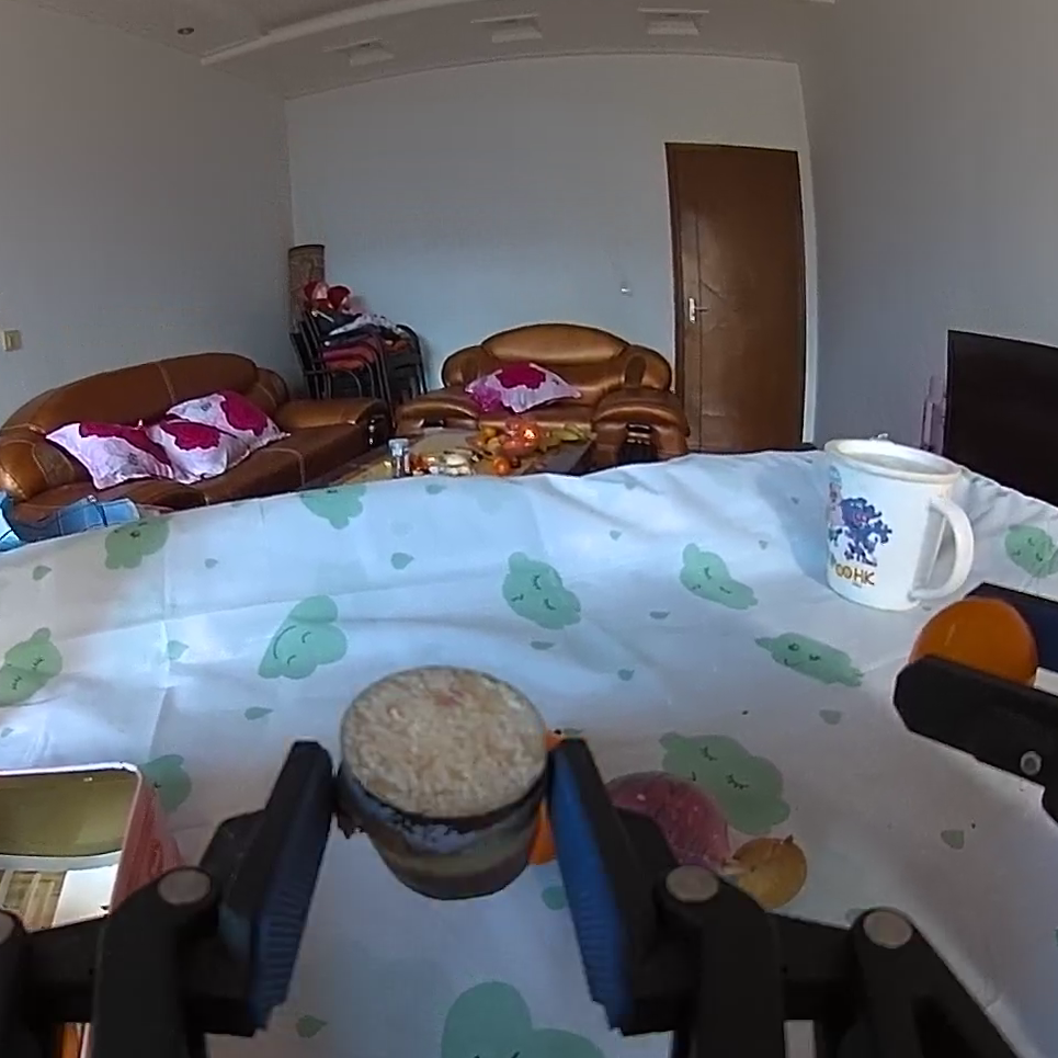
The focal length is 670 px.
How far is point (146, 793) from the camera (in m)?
0.194
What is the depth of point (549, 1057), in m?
0.145
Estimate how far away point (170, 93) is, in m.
2.823
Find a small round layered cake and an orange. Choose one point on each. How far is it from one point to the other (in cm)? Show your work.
Small round layered cake: pixel (442, 751), depth ≈ 11.1 cm
Orange: pixel (978, 633), depth ≈ 11.9 cm
Gap across the image ≈ 12.6 cm
Depth gap = 11.9 − 11.1 = 0.8 cm
Total distance = √(gap across the image² + depth gap²) = √(12.6² + 0.8²) = 12.6 cm
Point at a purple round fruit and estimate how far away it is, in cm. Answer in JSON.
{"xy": [685, 816], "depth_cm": 17.2}
